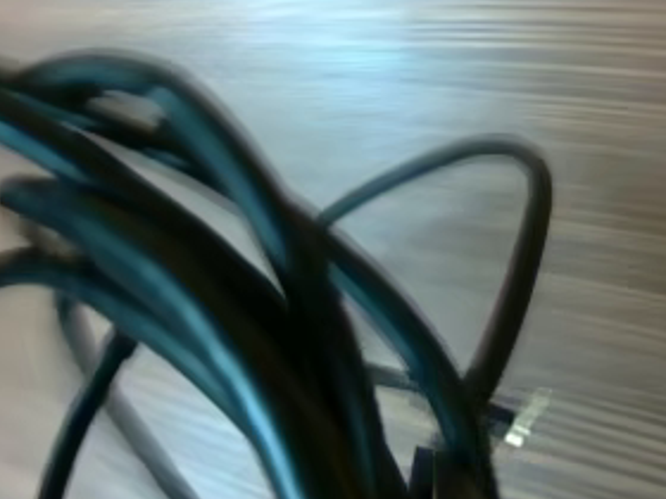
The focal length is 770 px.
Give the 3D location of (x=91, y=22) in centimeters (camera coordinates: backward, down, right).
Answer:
(-37.3, -10.9, -11.5)

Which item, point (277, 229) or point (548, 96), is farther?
point (548, 96)

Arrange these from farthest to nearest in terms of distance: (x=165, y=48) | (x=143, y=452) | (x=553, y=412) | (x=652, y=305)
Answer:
1. (x=143, y=452)
2. (x=165, y=48)
3. (x=553, y=412)
4. (x=652, y=305)

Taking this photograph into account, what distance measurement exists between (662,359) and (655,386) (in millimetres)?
10

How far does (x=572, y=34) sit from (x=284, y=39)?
0.393 ft

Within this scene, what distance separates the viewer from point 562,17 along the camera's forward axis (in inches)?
10.18

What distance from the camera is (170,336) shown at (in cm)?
8.4

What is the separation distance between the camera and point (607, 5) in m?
0.250

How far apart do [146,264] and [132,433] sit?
34.4 cm

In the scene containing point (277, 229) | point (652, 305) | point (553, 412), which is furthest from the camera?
point (553, 412)

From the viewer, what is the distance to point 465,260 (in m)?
0.293

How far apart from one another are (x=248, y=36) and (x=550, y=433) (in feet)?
0.663

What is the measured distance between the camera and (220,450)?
1.235 feet

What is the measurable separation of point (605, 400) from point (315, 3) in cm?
19.0

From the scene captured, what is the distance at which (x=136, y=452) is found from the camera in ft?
1.332

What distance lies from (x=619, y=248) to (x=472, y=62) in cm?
8.5

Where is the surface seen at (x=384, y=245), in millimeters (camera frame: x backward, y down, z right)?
(-310, -2, 21)

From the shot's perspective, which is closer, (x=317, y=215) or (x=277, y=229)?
(x=277, y=229)

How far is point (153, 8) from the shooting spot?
35.2cm

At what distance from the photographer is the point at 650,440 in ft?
0.880

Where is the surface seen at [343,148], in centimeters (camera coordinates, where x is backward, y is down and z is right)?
(-31.3, -4.1, 0.5)

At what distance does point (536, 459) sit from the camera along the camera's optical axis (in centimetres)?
29.2

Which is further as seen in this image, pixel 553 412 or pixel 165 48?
pixel 165 48
